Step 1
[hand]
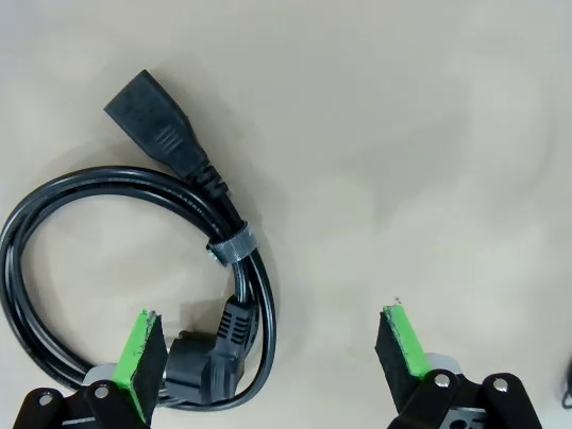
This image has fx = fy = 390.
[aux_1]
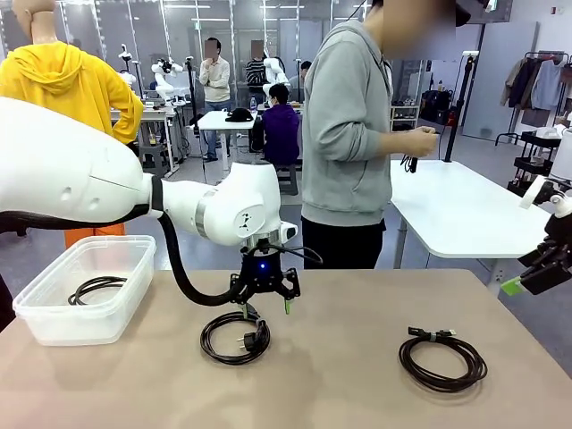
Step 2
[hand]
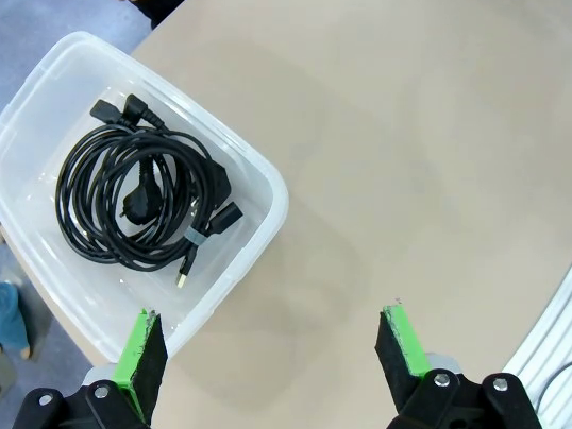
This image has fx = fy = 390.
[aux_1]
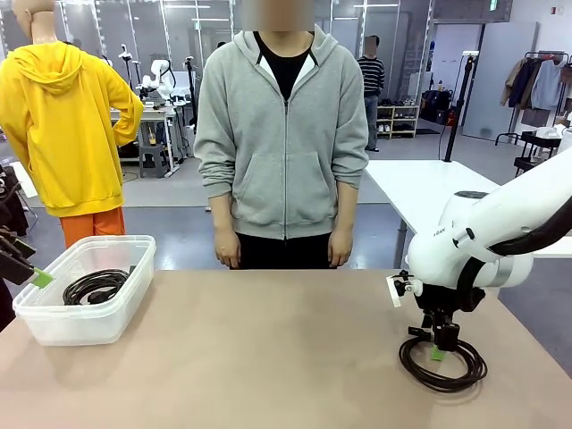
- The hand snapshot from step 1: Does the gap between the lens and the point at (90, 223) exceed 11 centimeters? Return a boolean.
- True
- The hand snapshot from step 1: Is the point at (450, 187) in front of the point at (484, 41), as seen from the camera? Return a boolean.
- False
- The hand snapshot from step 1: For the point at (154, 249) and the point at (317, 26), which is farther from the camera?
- The point at (154, 249)
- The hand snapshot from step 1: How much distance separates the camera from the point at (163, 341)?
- Approximately 13.4 centimeters
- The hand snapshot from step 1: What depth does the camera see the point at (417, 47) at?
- Approximately 15.3 centimeters
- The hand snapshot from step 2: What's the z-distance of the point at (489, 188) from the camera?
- Approximately 37.8 centimeters
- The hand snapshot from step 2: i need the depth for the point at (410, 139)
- Approximately 39.9 centimeters
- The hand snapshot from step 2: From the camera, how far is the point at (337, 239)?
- Approximately 39.0 centimeters
